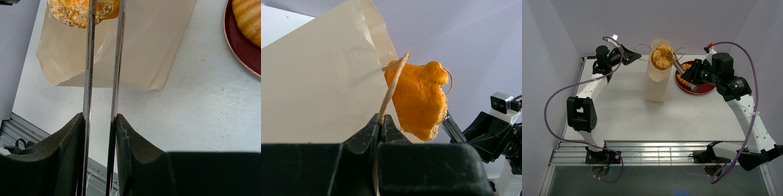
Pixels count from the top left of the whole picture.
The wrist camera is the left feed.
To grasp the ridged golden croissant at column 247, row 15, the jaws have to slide right.
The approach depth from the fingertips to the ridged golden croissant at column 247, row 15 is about 26.4 cm.
